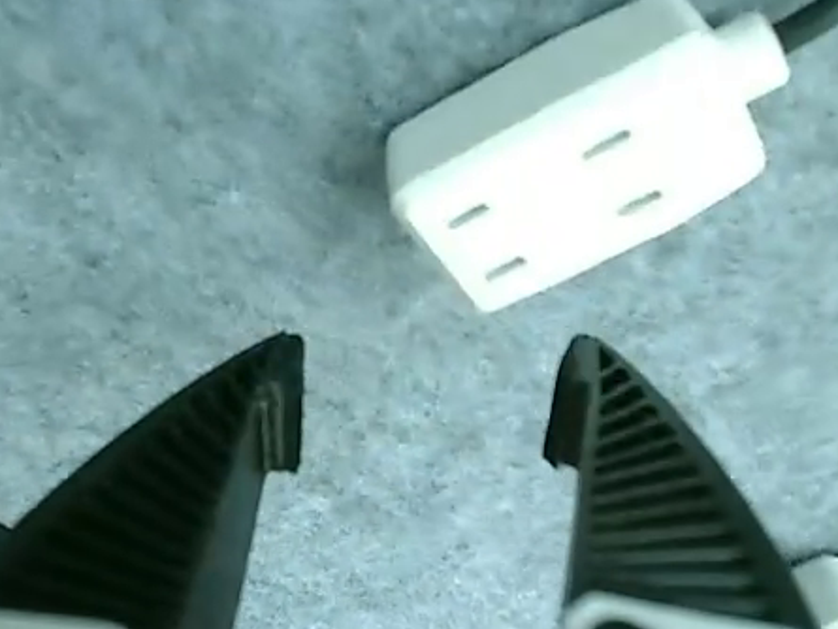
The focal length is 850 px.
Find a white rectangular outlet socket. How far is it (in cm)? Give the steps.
Pixel: (584, 151)
Opposite edges: (413, 233), (782, 48)
Size in pixels = sqrt((782 - 413)^2 + (233 - 48)^2) = 413 px
Real size ≈ 5.9 cm
Distance = focal length * real size / size in pixels = 850 * 5.9 / 413 = 12.1 cm
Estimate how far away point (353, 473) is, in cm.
20.2
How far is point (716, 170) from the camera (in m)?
0.13
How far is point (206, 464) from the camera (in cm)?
9.8
